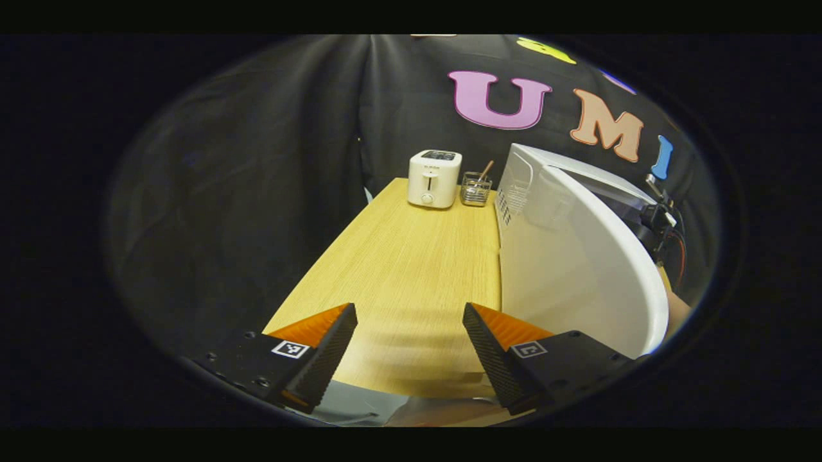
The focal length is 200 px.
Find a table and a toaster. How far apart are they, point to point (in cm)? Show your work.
Table: at (398, 256), depth: about 38.6 cm
Toaster: at (435, 179), depth: about 46.4 cm
Difference across the image: about 21.1 cm
Depth difference = 46.4 - 38.6 = 7.8 cm
Straight-line distance = sqrt(difference across the image^2 + depth difference^2) = sqrt(21.1^2 + 7.8^2) = 22.5 cm
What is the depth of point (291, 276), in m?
0.513
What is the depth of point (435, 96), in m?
0.493
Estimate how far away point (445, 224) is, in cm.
47.9
